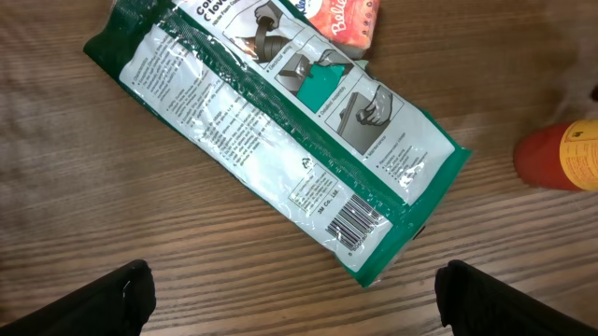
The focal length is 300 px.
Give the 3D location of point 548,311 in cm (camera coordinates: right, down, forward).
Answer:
(5.1, 3.0, 6.2)

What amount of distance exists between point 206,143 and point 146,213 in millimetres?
79

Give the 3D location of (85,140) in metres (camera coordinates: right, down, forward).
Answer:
(-0.171, -0.023, 0.239)

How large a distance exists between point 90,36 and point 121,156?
0.332 feet

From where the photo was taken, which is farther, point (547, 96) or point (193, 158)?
point (547, 96)

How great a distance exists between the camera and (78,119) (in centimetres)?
23.9

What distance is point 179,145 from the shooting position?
0.816 ft

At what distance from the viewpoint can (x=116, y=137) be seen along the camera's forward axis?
0.242m

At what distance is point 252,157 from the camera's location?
0.728 ft

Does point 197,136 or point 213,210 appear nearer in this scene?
point 197,136

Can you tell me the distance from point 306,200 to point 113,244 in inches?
6.15

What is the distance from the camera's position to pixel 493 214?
0.937ft

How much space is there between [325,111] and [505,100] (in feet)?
0.652

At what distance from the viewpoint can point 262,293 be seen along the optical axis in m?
0.251

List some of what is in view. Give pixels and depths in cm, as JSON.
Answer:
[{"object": "package", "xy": [271, 140], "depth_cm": 21.9}]

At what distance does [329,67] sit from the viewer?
0.721 feet

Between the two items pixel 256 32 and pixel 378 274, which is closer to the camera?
pixel 256 32

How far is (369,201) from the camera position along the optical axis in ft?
0.759
